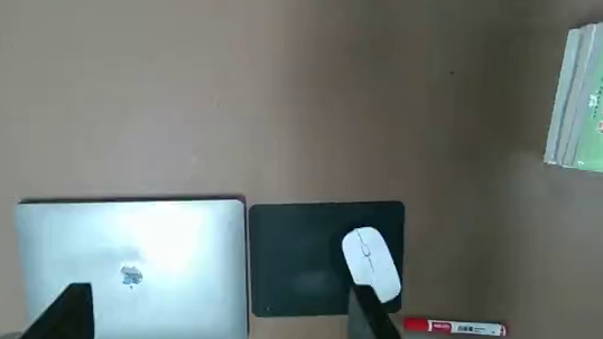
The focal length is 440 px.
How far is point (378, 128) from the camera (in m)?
0.56
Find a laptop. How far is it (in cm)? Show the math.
Position in the image: (161, 263)
Opposite edges: (23, 274), (245, 271)
Span in the image = sqrt((245 - 23)**2 + (274 - 271)**2) = 222 px
Real span ~ 30.4 cm
Distance from the camera = focal length * real span / span in the image = 440 * 30.4 / 222 = 60.3 cm
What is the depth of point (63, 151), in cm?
57.0
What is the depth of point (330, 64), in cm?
55.2
